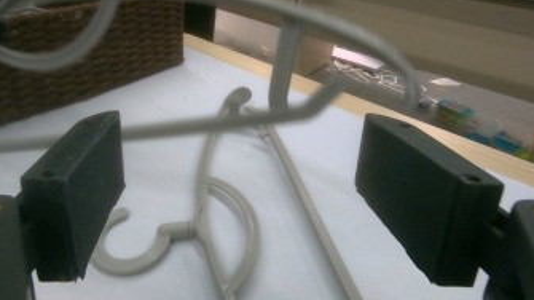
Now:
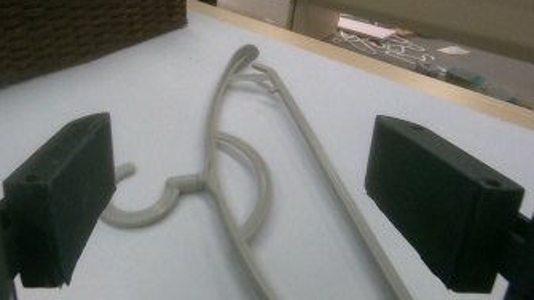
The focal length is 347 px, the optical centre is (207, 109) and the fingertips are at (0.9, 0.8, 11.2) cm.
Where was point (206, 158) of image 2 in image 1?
[197, 205]
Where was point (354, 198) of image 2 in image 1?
[338, 249]
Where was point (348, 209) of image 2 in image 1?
[332, 260]
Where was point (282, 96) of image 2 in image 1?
[272, 140]
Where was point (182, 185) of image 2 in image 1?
[173, 232]
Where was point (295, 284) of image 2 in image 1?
out of view
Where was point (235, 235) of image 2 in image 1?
[222, 285]
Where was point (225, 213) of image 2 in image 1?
[213, 260]
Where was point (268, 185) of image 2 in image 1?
[256, 234]
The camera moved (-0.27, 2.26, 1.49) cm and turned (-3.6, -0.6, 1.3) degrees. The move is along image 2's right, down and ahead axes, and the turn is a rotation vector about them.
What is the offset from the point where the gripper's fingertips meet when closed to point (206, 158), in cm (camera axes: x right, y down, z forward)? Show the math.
Same point in image 1: (197, 205)
Lens distortion: small
Without the rotation = (197, 205) rotated by (3.6, 0.6, -1.3) degrees = (203, 182)
Shift in y = 182 - 158 = 24 px
Pixels from centre = 182 - 109 = 73 px
Depth = (focal length * move down - pixels from centre * move ahead) / shift = (347 * 2.26 - 73 * 1.49) / 24 = (784.22 - 108.77) / 24 = 675.45 / 24 = 28.1 cm
Right of the camera = (x - centre x) * depth / focal length = (206 - 207) * 28.1 / 347 = -0.1 cm
Down from the camera = (y - centre y) * depth / focal length = (158 - 109) * 28.1 / 347 = 4.0 cm
Offset = (right, down, depth) - fingertips = (-0.1, 4.0, 28.1) - (0.9, 0.8, 11.2) = (-1.0, 3.2, 16.9) cm
Between the fingers? no
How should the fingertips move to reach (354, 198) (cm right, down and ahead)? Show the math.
Same point in image 1: (338, 249)
Lens distortion: small
Without the rotation = (338, 249) rotated by (3.6, 0.6, -1.3) degrees = (342, 222)
Shift in y = 222 - 198 = 24 px
Pixels from centre = 222 - 109 = 113 px
Depth = (focal length * move down - pixels from centre * move ahead) / shift = (347 * 2.26 - 113 * 1.49) / 24 = (784.22 - 168.37) / 24 = 615.85 / 24 = 25.7 cm
Right of the camera = (x - centre x) * depth / focal length = (354 - 207) * 25.7 / 347 = 10.9 cm
Down from the camera = (y - centre y) * depth / focal length = (198 - 109) * 25.7 / 347 = 6.6 cm
Offset = (right, down, depth) - fingertips = (10.9, 6.6, 25.7) - (0.9, 0.8, 11.2) = (10.0, 5.8, 14.5) cm
Between the fingers? no
